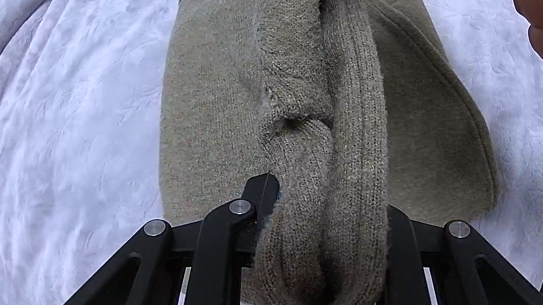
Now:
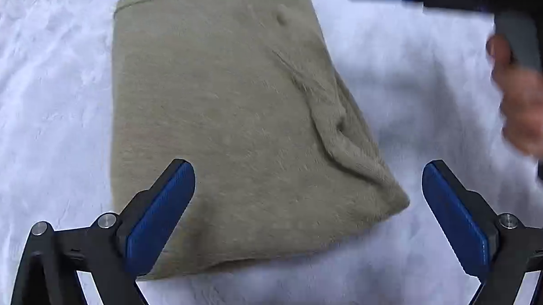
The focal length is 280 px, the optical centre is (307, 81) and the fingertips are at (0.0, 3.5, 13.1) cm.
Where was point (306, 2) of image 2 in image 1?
[418, 2]
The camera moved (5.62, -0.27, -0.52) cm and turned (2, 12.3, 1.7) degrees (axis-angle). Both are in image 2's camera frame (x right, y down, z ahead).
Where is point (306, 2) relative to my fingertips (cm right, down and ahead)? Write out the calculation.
Match in image 1: (418, 2)
Lens distortion: too large to triangulate
Depth ≈ 27.5 cm
Right of the camera ≈ -0.1 cm
Down from the camera ≈ -8.1 cm
Offset = (right, down, depth) - fingertips = (-0.1, -8.1, 27.5) - (0.0, 3.5, 13.1) = (-0.1, -11.6, 14.4) cm
If I closed now, would that point be between the fingertips? no
